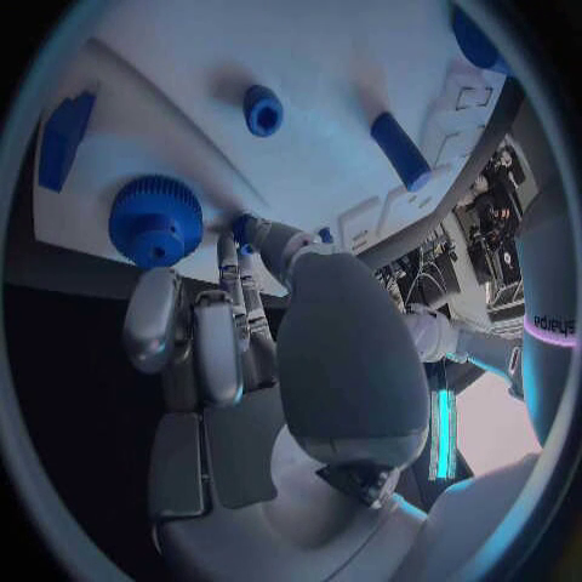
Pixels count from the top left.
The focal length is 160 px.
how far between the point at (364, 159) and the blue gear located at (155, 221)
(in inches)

5.6

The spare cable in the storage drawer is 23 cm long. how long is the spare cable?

23 cm

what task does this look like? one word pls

assembly

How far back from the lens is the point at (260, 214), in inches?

5.1

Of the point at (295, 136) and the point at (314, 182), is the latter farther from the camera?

yes

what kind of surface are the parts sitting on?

a white tabletop or panel

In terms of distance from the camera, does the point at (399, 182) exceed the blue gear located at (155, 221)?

yes

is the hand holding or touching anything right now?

Its fingertips seem to be at a small blue part on the white surface.

